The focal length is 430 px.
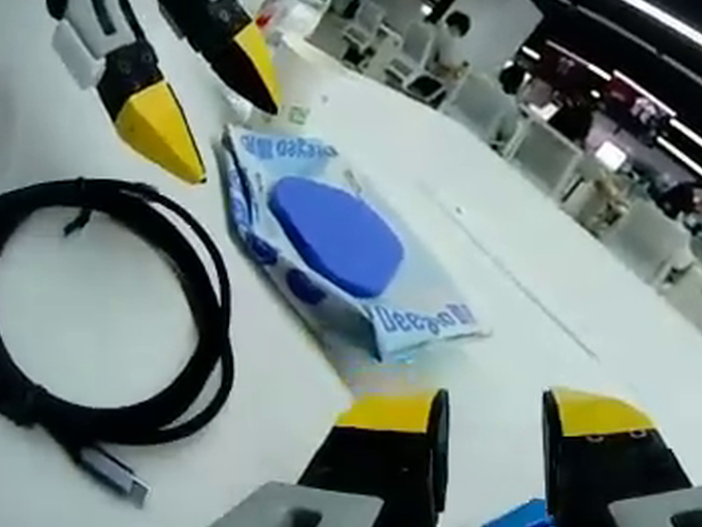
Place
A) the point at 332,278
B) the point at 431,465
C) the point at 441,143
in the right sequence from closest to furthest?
the point at 431,465, the point at 332,278, the point at 441,143

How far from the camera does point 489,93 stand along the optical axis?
3249mm

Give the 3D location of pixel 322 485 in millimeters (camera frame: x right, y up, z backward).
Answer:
(-9, -43, -76)

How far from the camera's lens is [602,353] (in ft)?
1.230

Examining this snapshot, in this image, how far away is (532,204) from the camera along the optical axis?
0.792 m

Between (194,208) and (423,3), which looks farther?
(423,3)

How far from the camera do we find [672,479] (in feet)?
0.183

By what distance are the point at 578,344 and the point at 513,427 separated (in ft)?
0.591

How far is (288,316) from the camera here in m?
0.222

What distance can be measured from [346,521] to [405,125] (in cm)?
73.2

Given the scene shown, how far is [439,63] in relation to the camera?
11.986 ft

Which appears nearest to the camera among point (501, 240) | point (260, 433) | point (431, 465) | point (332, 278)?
point (431, 465)

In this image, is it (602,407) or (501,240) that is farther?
(501,240)

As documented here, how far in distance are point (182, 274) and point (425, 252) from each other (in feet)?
0.581

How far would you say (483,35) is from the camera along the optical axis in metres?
4.170

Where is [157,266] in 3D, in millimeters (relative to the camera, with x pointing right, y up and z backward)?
(-96, -5, -195)

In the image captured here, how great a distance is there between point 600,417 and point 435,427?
0.126 feet

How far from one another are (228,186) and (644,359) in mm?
479

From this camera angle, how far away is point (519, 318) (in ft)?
1.151

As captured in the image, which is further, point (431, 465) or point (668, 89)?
point (668, 89)

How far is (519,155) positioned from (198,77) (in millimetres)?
2838

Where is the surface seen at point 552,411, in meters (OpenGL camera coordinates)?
(0.047, -0.038, -0.093)

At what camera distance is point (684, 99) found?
11.057 ft
